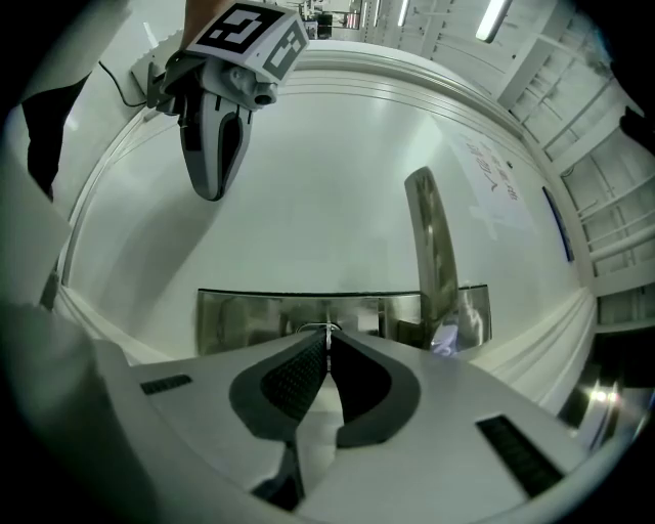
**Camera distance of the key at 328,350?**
10 centimeters

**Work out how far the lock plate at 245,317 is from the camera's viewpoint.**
12 centimeters

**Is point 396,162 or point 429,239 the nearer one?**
point 429,239

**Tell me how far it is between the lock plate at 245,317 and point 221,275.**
5 centimeters

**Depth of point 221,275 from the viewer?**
13 centimeters

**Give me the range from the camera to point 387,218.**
16 centimeters

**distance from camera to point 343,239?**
15 centimeters

